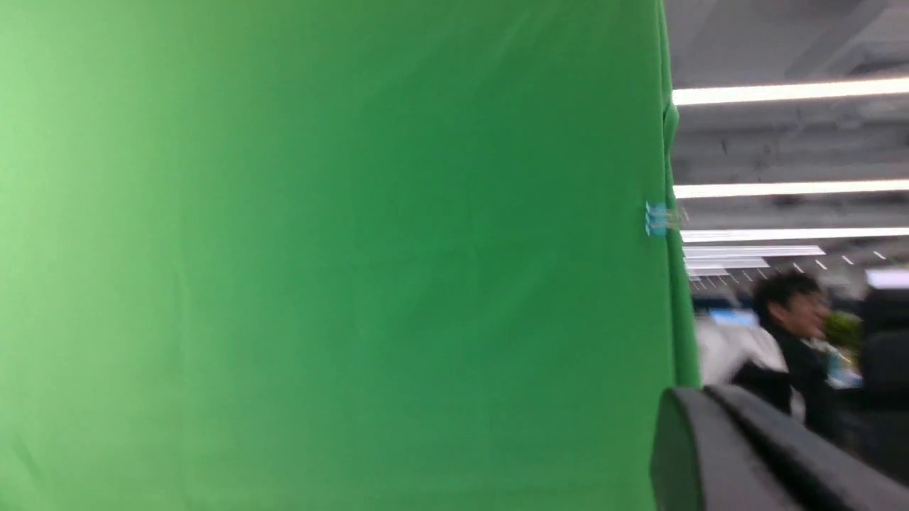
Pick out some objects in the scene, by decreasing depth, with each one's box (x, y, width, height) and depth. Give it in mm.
1. ceiling light: [681, 227, 228, 16], 4591 mm
2. ceiling light: [683, 245, 142, 14], 4581 mm
3. ceiling light: [673, 78, 236, 28], 3676 mm
4. green cloth backdrop: [0, 0, 697, 511], 720 mm

